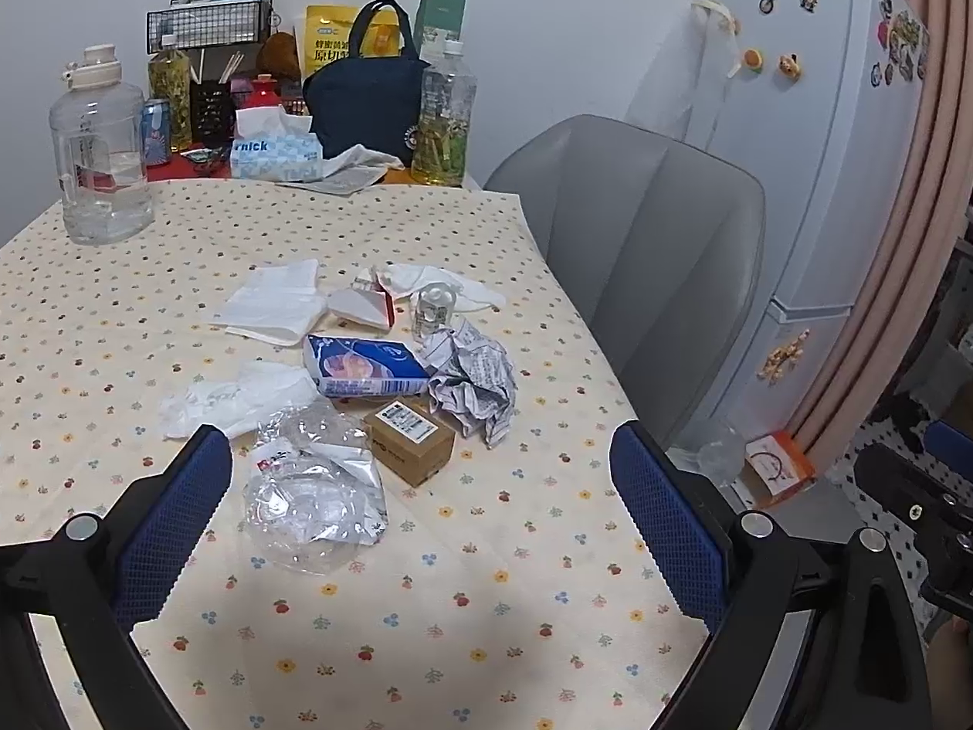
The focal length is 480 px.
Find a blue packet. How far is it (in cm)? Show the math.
Pixel: (348, 366)
Edges: (305, 364), (427, 374)
Apparent span = sqrt((427 - 305)^2 + (374 - 364)^2) = 122 px
True span: about 7.9 cm
Distance from the camera = focal length * true span / apparent span = 480 * 7.9 / 122 = 31.1 cm
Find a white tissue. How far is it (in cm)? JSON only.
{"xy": [266, 387], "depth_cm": 27.0}
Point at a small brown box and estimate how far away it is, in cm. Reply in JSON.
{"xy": [412, 443], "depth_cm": 25.8}
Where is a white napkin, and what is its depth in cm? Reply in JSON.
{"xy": [279, 303], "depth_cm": 38.2}
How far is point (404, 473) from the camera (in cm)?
26.3
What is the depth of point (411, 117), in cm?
75.2
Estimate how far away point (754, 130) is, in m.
0.908
